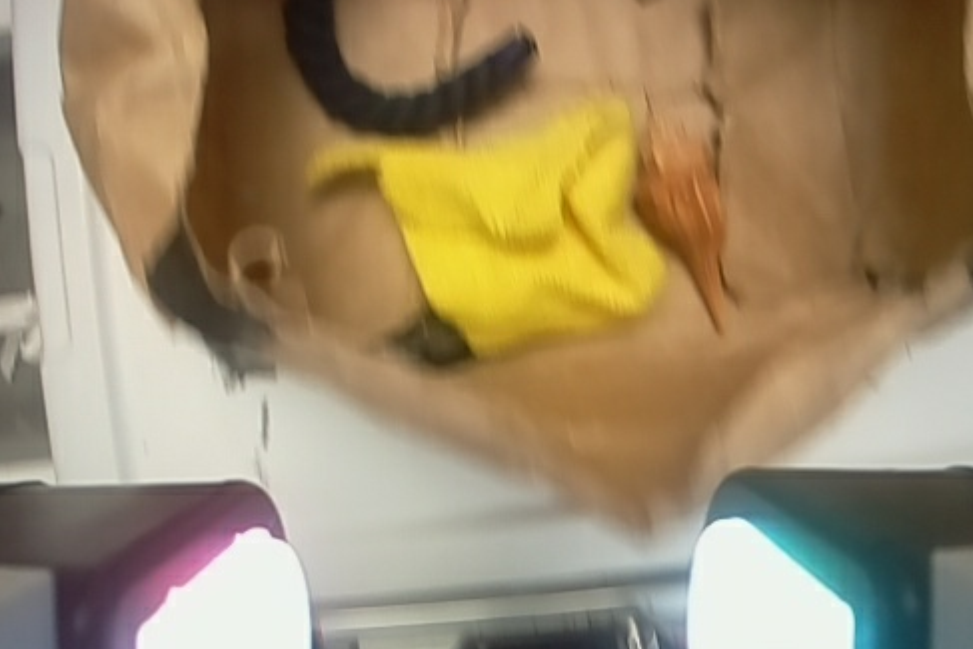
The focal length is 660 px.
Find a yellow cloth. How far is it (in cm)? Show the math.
Position in the image: (528, 246)
Endpoints: (472, 149), (512, 347)
Span in pixels = sqrt((512 - 472)**2 + (347 - 149)**2) = 202 px
True span ~ 7.0 cm
Distance from the camera = focal length * true span / span in pixels = 660 * 7.0 / 202 = 22.9 cm
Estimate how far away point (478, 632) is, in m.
0.262
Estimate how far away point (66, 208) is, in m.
0.275
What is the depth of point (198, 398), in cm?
27.0
